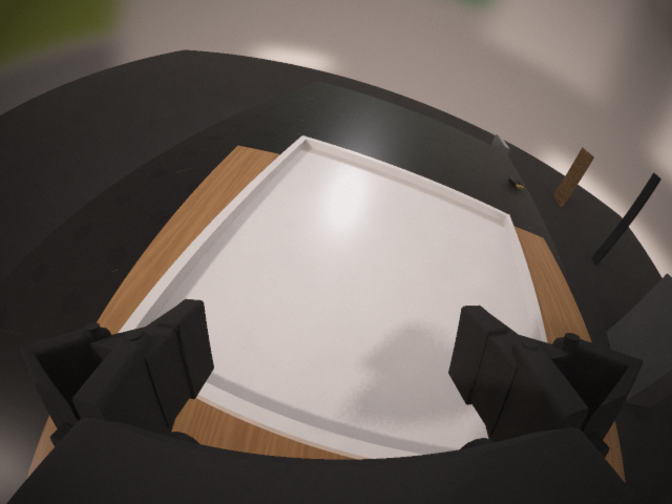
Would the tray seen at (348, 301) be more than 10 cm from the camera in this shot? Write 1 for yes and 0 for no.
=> 1
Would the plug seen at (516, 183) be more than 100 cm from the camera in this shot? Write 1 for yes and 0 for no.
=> 0
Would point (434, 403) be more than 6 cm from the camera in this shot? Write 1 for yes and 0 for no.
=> 1
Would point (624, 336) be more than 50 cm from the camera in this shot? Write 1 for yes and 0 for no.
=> 1
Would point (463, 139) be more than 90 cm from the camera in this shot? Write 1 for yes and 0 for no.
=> 0
